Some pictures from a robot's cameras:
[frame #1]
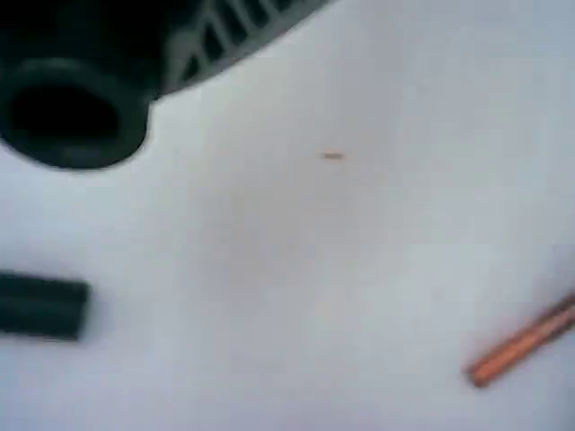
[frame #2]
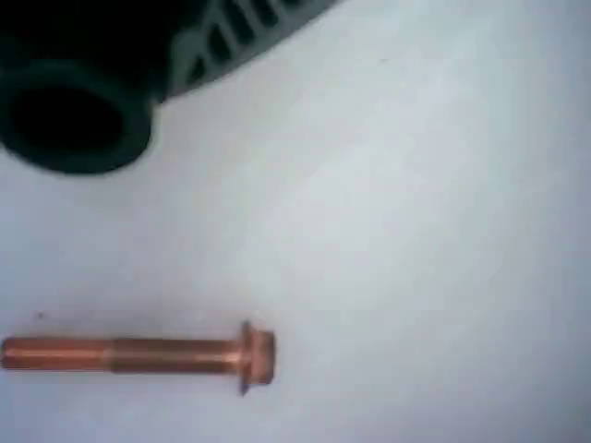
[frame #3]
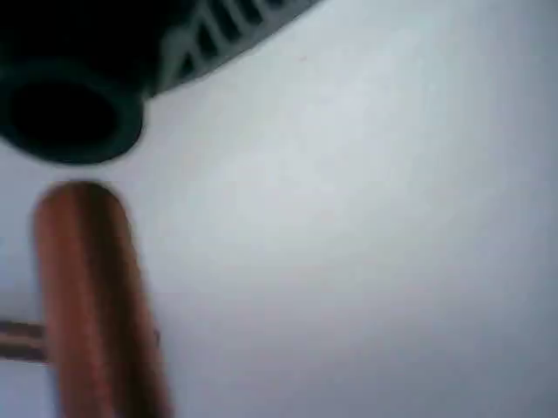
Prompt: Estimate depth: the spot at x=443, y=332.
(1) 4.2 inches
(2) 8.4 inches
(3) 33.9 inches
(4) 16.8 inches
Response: 2

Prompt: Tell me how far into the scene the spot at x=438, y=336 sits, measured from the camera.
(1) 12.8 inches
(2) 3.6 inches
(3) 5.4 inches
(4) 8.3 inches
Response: 4

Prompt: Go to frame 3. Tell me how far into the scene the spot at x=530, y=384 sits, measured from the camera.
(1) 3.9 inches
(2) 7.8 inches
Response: 2

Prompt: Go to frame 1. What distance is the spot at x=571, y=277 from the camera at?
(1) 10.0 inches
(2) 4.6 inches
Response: 1

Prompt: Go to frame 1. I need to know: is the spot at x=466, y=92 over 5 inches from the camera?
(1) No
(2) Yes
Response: 2

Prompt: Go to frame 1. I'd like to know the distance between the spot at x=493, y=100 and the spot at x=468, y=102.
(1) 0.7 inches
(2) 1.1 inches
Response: 1

